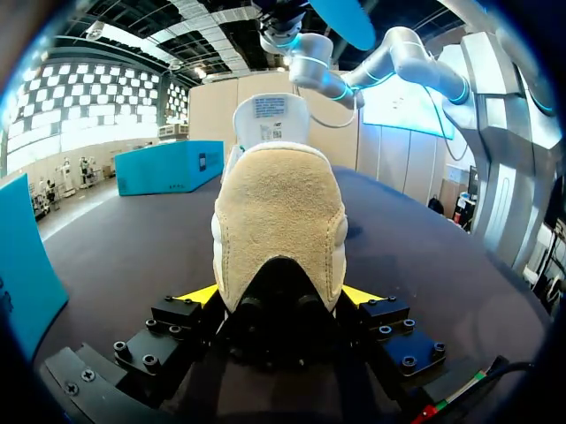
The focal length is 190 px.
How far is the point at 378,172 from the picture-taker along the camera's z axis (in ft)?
7.12

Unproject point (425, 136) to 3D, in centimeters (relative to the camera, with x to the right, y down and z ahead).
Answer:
(199.0, -110.4, 183.0)

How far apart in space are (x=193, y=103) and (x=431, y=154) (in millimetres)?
3554

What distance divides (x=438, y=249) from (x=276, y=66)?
696.3cm

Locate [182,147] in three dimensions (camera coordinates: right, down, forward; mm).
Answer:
(-255, -179, 410)

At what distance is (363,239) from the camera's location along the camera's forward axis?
24.3 cm

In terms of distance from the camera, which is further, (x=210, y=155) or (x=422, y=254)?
(x=210, y=155)

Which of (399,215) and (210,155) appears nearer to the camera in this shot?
(399,215)

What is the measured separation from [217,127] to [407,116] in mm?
2408

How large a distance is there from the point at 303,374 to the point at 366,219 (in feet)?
0.93

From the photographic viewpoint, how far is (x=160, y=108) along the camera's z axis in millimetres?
4577

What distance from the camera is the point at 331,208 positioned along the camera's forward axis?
0.219ft

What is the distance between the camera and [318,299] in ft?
0.22

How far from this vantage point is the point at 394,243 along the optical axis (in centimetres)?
23.1

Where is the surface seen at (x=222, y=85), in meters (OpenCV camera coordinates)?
(-0.832, -1.847, 2.061)

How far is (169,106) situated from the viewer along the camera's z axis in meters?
4.87

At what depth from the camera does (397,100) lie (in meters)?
1.39

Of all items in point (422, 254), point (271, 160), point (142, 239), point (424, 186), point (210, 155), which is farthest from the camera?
point (424, 186)

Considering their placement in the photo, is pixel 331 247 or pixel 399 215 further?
pixel 399 215

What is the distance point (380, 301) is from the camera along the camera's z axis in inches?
2.70

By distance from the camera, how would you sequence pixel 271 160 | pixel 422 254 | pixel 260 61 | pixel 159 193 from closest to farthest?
1. pixel 271 160
2. pixel 422 254
3. pixel 159 193
4. pixel 260 61

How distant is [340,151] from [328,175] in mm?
2285

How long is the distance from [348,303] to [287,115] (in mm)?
173
